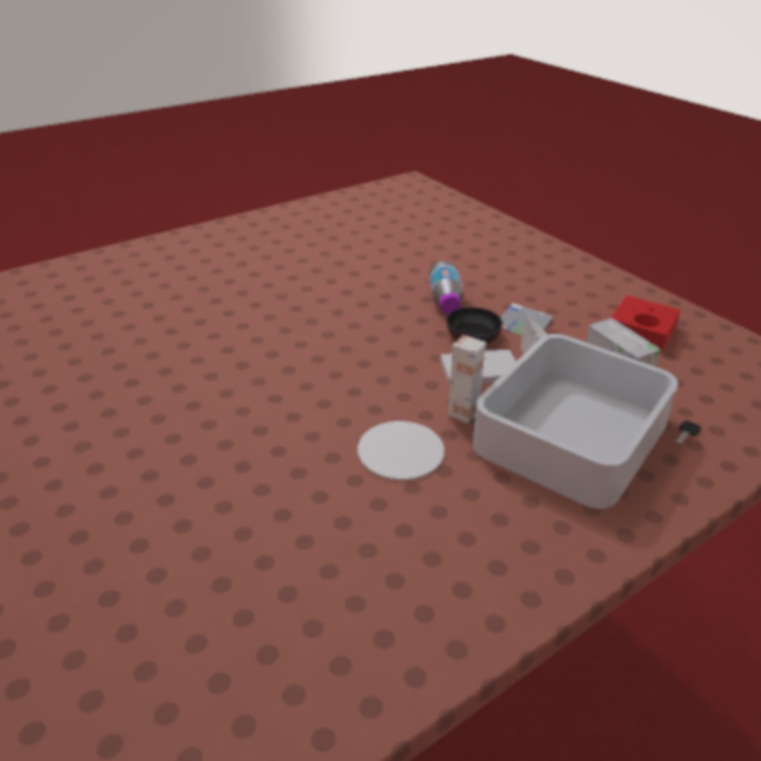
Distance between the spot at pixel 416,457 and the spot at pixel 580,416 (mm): 223 millimeters
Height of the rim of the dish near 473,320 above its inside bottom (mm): 22 millimeters
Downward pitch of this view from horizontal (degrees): 36 deg
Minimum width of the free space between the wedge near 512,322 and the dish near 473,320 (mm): 10 millimeters
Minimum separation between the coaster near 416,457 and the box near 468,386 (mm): 40 millimeters
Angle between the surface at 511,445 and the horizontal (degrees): 90 deg
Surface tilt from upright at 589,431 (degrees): 90 deg
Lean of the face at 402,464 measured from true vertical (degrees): 90 deg
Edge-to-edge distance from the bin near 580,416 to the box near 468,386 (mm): 20 millimeters
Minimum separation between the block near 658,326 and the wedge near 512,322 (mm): 82 millimeters
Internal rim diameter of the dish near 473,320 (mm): 79 millimeters
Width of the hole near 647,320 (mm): 38 millimeters
